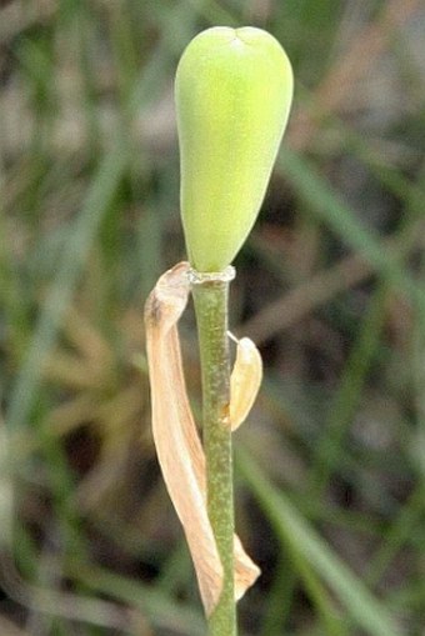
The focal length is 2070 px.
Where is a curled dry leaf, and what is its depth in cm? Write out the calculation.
Location: (185, 440)
Opposite edges: (160, 278), (210, 612)
Size in the image = √((210 − 160)² + (612 − 278)²) = 338 px
True size ≈ 3.9 cm
Depth = focal length × true size ÷ size in the image = 2070 × 3.9 ÷ 338 = 23.9 cm
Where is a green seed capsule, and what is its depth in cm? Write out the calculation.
Location: (228, 136)
Opposite edges: (210, 269), (245, 26)
Size in the image = √((245 − 210)² + (269 − 26)²) = 246 px
True size ≈ 2.4 cm
Depth = focal length × true size ÷ size in the image = 2070 × 2.4 ÷ 246 = 20.2 cm
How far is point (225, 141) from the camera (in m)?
0.21
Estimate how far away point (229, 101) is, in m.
0.20
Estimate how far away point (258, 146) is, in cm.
20.8
